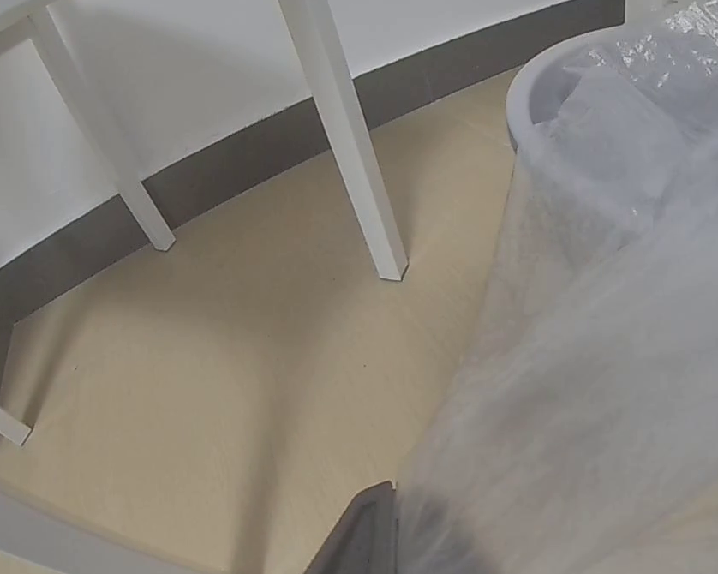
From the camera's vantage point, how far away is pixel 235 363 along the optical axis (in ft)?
1.508

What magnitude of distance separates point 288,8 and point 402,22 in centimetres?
41.7

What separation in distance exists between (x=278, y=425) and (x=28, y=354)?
454mm

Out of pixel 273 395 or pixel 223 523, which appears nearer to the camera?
pixel 223 523

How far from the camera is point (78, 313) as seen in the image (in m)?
0.602

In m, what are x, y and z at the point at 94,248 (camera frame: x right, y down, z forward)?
(-0.406, -0.055, 0.632)

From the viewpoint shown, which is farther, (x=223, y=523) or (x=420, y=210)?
(x=420, y=210)

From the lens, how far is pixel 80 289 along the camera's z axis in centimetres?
64.4

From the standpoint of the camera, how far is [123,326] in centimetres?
55.3

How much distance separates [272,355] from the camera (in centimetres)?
45.2

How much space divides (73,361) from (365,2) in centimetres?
64.5

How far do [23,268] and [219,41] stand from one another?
44.7 cm

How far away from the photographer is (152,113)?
0.566 metres

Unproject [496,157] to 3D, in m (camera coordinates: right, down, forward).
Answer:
(0.185, -0.176, 0.572)

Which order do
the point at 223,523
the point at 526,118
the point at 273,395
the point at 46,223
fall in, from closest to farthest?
the point at 526,118
the point at 223,523
the point at 273,395
the point at 46,223

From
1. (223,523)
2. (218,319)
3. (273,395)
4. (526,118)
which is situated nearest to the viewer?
(526,118)

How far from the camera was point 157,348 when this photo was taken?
1.667 ft

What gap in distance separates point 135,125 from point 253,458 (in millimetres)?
469

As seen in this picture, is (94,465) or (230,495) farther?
(94,465)

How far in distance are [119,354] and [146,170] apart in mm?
265

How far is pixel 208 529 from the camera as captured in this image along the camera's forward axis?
0.344 m

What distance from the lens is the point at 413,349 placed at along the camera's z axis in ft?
1.340

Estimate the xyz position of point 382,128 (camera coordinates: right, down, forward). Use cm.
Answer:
(3.6, -25.9, 70.4)
